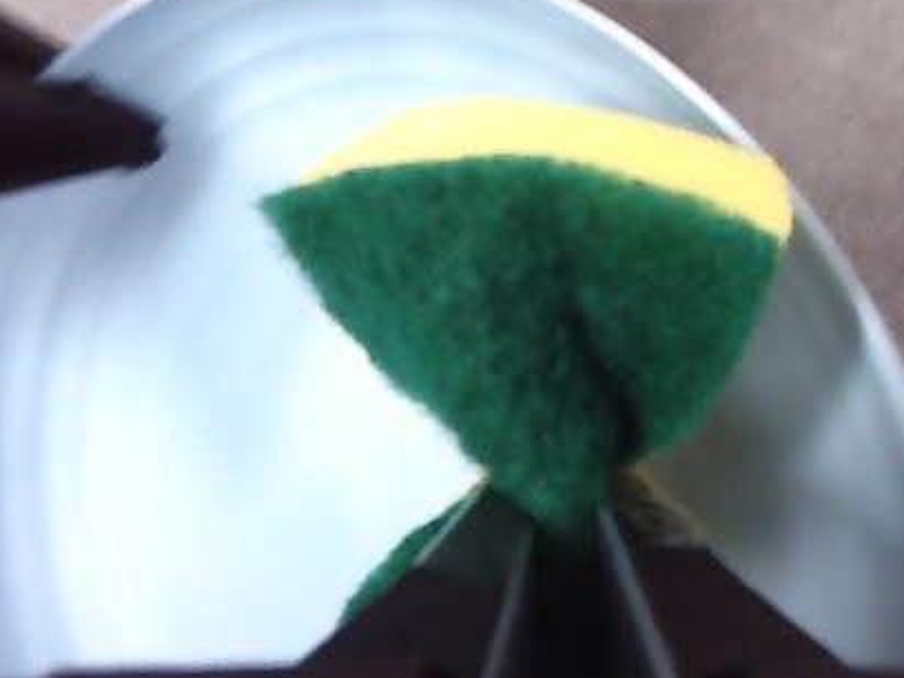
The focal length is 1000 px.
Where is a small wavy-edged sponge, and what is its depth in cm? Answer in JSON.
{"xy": [550, 269], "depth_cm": 12.3}
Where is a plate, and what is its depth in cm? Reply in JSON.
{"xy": [156, 464], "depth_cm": 22.3}
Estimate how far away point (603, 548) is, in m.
0.104
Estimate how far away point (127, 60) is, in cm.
19.5
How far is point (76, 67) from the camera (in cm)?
18.8
